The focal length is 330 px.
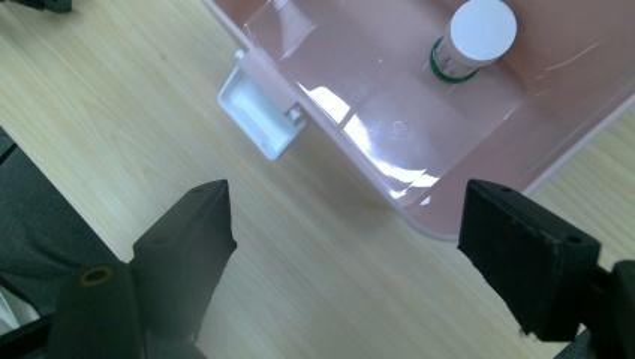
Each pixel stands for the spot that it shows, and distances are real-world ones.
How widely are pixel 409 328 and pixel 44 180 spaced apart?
1.343ft

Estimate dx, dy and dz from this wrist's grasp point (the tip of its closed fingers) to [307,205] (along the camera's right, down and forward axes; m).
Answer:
(-0.016, 0.012, 0.153)

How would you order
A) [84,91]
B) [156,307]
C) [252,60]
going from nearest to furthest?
1. [156,307]
2. [252,60]
3. [84,91]

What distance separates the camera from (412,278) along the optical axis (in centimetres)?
25.8

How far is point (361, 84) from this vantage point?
0.264m

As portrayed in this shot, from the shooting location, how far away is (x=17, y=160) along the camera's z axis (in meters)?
0.372

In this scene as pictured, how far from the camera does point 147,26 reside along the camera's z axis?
0.284 m

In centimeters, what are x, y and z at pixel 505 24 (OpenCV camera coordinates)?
(12.0, -9.9, 20.4)

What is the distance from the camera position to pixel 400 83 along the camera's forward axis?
261 mm

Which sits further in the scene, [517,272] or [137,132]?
[137,132]

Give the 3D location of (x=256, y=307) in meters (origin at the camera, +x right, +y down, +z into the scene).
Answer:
(-0.049, 0.105, 0.268)

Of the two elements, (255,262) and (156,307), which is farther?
(255,262)

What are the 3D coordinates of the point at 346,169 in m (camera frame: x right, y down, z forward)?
(0.025, -0.009, 0.263)

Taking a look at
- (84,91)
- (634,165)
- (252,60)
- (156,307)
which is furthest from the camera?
(84,91)

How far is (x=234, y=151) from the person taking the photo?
272 mm

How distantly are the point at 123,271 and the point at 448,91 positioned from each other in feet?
0.844

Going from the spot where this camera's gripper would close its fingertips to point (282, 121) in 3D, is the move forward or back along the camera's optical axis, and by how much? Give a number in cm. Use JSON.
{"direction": "forward", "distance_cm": 4.9}

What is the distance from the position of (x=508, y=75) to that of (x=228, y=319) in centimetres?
30.1

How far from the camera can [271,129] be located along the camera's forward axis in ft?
0.537

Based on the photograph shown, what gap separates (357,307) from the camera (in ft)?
0.858

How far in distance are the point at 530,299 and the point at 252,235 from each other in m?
0.222

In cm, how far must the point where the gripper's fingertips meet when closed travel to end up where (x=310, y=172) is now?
15.5

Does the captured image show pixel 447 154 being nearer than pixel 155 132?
Yes

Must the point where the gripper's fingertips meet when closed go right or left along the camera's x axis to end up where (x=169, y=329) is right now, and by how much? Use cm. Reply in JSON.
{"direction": "left", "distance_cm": 4.0}

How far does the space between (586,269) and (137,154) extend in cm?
30.2

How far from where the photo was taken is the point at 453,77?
249mm

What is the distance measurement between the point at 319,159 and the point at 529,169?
0.151 m
